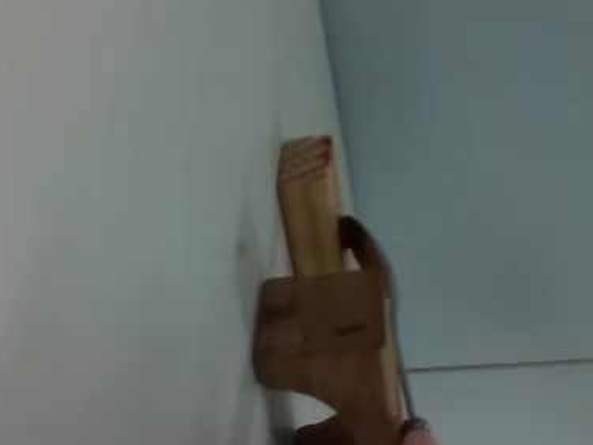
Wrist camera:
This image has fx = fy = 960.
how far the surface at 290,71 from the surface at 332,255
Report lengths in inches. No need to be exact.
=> Approx. 3 in.
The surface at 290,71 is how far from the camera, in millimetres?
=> Approx. 336 mm.
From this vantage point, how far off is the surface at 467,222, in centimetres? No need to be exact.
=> Approx. 57 cm.
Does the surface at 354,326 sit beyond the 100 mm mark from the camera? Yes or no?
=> Yes.
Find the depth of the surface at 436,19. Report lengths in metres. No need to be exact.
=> Approx. 0.49 m.
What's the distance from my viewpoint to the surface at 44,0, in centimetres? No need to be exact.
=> Approx. 11 cm.
